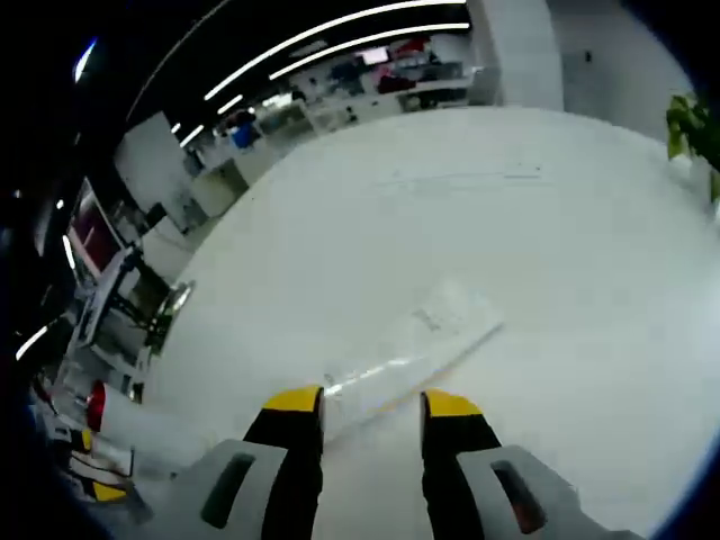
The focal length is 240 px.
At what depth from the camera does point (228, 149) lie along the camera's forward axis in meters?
2.174

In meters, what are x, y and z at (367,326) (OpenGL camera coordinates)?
(-0.006, -0.038, -0.197)

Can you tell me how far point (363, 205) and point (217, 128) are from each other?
4.176 meters

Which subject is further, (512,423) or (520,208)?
(520,208)

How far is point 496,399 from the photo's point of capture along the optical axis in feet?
0.422

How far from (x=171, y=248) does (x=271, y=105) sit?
11.156ft

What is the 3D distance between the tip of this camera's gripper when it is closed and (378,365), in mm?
23

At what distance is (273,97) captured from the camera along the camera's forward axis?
120.46 inches

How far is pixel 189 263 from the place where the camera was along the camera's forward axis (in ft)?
1.403

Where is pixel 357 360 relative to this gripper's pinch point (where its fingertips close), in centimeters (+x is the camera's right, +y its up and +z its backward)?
(-2.5, -0.7, -5.1)

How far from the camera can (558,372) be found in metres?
0.122

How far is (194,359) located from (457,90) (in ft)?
9.940

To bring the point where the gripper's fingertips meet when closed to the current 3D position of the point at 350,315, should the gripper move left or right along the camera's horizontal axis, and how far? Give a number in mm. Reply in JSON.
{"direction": "left", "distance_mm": 32}

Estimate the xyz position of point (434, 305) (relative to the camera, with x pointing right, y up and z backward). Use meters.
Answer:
(0.050, -0.020, -0.192)

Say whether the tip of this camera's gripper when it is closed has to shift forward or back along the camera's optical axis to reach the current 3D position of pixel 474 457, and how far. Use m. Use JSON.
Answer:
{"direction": "back", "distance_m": 0.075}

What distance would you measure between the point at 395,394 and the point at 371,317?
0.254 ft

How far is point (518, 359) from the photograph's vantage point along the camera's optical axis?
0.141 meters

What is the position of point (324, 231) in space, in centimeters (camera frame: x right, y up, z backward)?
(-6.7, 6.8, -31.5)

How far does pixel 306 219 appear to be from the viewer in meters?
0.355

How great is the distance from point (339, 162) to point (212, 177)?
3221mm

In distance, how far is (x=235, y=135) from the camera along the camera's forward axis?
204.9 cm

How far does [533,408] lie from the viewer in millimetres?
114

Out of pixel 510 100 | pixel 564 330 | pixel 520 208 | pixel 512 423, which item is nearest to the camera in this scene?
pixel 512 423

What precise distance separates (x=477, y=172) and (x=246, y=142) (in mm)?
2768

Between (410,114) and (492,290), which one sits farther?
(410,114)

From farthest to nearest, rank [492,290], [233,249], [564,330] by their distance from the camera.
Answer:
[233,249] > [492,290] > [564,330]
